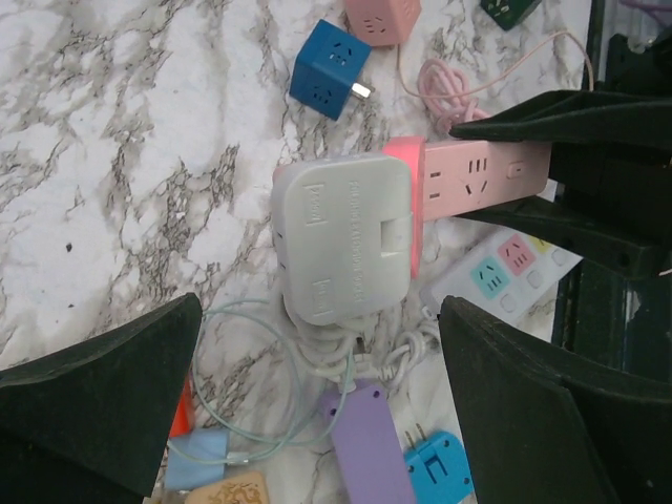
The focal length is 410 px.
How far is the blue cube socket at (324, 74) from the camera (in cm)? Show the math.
Real size ≈ 7.7 cm
Edge pixels: (308, 105), (346, 33)
Apparent size = √((346 − 308)² + (105 − 33)²) = 81 px
Distance = focal length × real size ÷ apparent size = 410 × 7.7 ÷ 81 = 39.0 cm
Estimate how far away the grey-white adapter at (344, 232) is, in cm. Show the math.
Real size ≈ 6.3 cm
Edge pixels: (336, 159), (355, 317)
Apparent size = √((355 − 336)² + (317 − 159)²) = 159 px
Distance = focal length × real size ÷ apparent size = 410 × 6.3 ÷ 159 = 16.2 cm
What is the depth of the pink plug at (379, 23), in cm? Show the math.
Real size ≈ 7.0 cm
Edge pixels: (350, 23), (414, 23)
Apparent size = 414 − 350 = 64 px
Distance = focal length × real size ÷ apparent size = 410 × 7.0 ÷ 64 = 44.8 cm
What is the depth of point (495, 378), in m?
0.098
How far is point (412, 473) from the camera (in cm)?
35.2
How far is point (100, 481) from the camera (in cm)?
8.7
